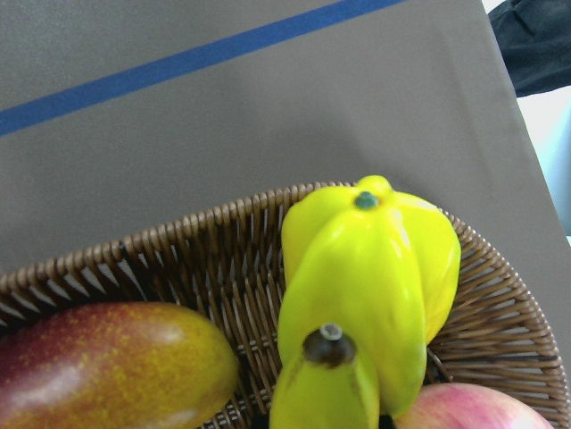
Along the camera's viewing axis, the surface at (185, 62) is 198 millimeters out.
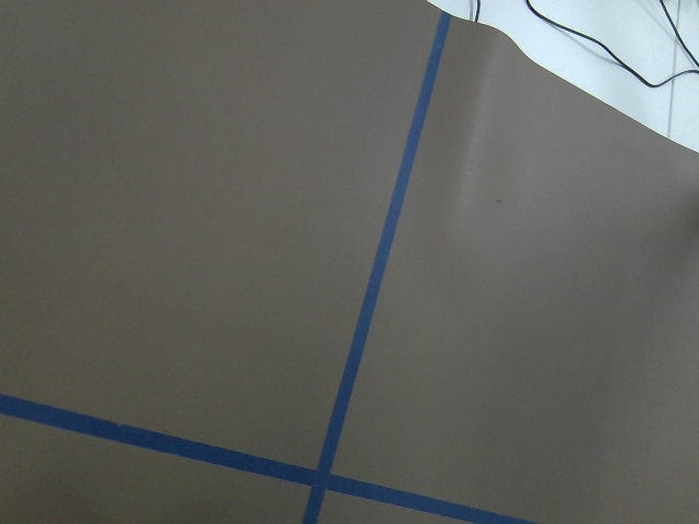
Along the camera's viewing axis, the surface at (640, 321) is 472 millimeters out.
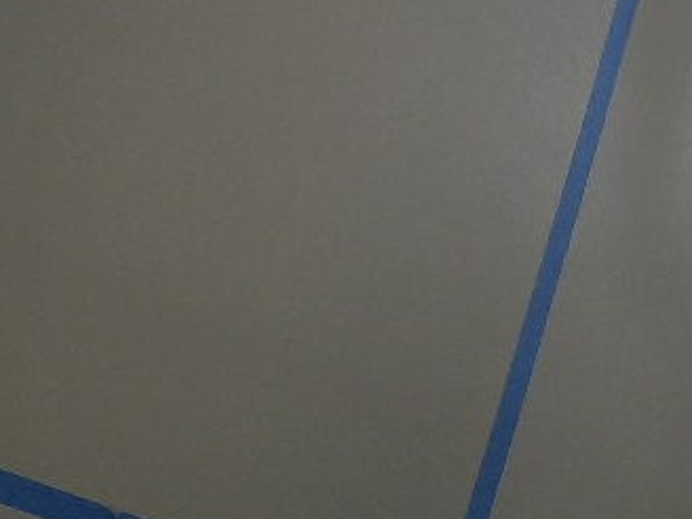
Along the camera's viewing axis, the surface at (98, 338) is 351 millimeters out.
